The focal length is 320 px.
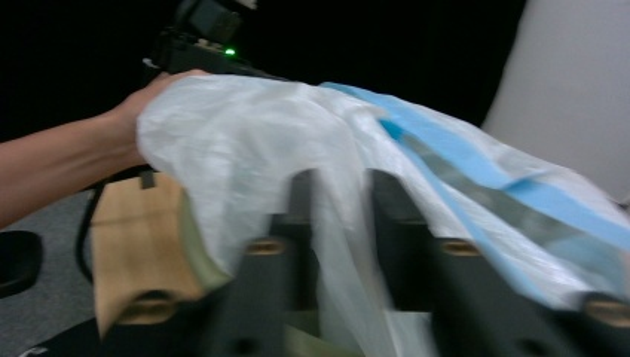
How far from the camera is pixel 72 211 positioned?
1.397 m

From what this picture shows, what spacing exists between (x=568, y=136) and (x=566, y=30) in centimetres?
48.1

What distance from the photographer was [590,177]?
1521 millimetres

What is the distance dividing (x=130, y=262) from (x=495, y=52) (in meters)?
1.487

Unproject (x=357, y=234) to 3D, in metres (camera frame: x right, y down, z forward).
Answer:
(0.012, 0.016, 0.094)

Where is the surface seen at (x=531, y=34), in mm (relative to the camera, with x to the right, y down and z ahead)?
(1060, -699, 1566)

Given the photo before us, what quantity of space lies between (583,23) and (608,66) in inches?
8.50

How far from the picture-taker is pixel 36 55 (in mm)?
870

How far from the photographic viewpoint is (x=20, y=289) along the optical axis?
1.115 feet

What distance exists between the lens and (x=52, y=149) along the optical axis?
30.7 centimetres

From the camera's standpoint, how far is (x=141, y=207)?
45.0cm

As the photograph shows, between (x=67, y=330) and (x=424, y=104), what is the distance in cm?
159.0

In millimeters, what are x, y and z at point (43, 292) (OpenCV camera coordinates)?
(-911, 385, 1081)

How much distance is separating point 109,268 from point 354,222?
37.3cm

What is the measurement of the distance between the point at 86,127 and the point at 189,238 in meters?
0.160

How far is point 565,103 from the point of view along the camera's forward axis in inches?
59.92

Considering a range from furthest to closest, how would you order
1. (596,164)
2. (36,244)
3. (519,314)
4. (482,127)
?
(482,127) → (596,164) → (36,244) → (519,314)

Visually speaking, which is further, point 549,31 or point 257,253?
point 549,31

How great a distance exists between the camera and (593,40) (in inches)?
54.34

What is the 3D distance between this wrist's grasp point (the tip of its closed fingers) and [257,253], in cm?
5.0

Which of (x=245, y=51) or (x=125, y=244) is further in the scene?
(x=245, y=51)

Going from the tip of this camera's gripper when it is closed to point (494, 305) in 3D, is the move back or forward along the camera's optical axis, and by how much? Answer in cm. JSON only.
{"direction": "back", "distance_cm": 5.9}

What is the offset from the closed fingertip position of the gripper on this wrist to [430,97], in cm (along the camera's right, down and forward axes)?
(55.8, -40.0, 146.4)

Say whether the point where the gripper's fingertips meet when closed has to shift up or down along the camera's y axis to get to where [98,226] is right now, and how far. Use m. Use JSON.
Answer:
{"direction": "down", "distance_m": 0.057}

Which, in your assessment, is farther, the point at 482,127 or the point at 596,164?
the point at 482,127

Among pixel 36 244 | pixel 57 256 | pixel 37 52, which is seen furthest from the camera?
pixel 57 256

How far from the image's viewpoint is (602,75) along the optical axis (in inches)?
54.50
